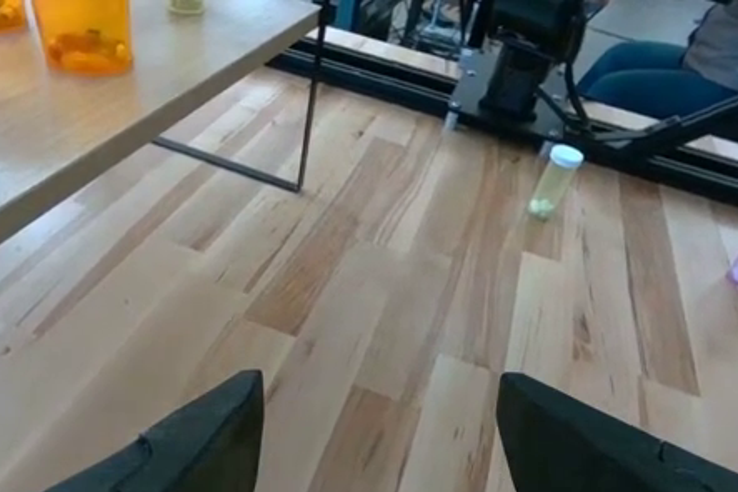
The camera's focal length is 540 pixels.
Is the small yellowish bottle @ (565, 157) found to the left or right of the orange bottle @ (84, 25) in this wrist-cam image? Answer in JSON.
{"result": "right"}
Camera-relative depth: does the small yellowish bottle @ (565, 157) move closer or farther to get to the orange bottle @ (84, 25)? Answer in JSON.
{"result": "closer"}
